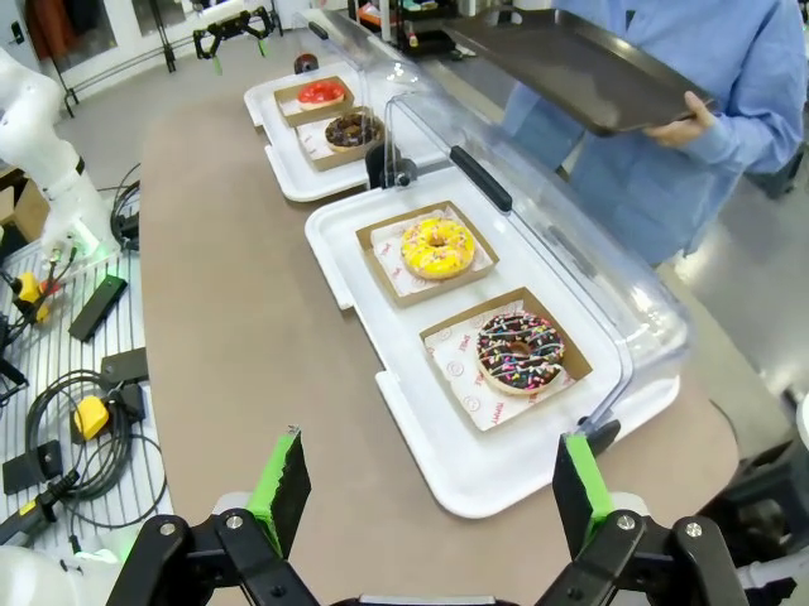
Input: If the image is covered over from the top downward, is the yellow donut at (x=436, y=246) hidden before the chocolate donut at (x=521, y=350)?
Output: Yes.
Input: Moving your eyes upward from the bottom of the picture, which do you hit first: the chocolate donut at (x=521, y=350) or the yellow donut at (x=436, y=246)?
Output: The chocolate donut.
